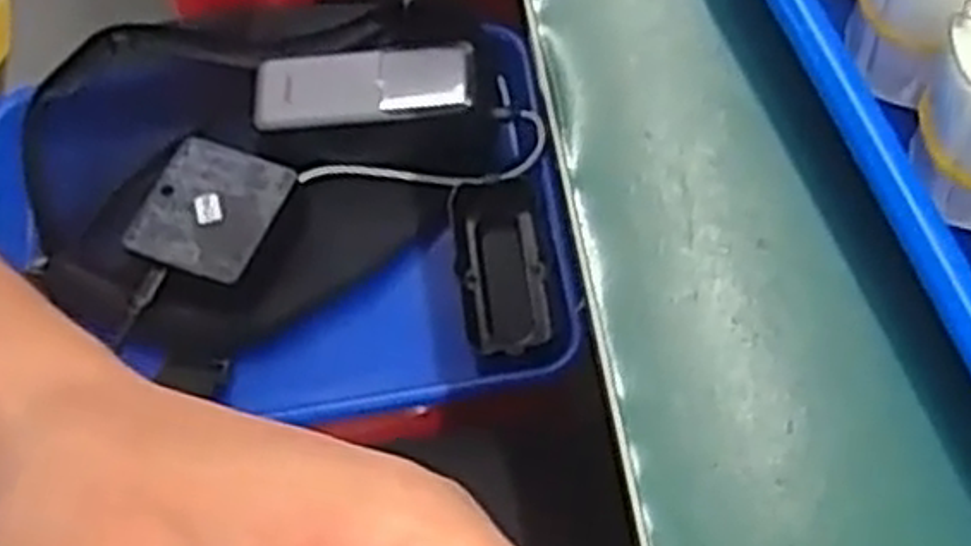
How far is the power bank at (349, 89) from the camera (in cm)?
68.5
